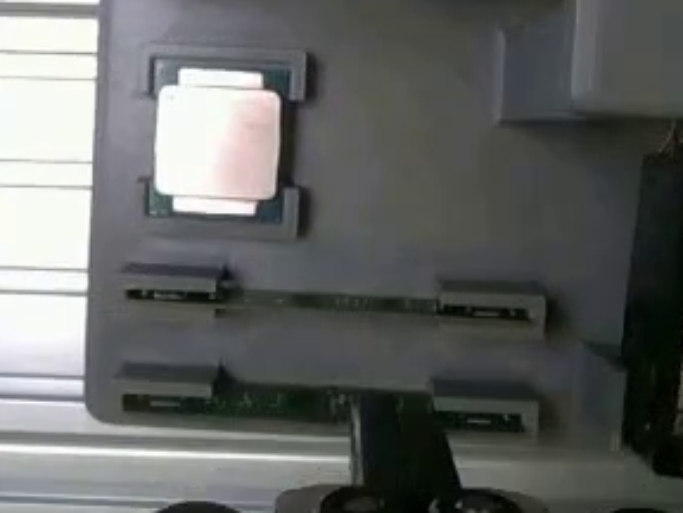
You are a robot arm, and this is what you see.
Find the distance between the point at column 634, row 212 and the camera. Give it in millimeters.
332
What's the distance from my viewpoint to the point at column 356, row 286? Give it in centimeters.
33.6
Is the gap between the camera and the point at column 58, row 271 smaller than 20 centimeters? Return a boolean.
False
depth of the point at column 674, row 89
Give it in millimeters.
191
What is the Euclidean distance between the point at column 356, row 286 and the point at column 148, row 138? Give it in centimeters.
9.1
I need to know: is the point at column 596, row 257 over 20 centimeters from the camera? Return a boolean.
True
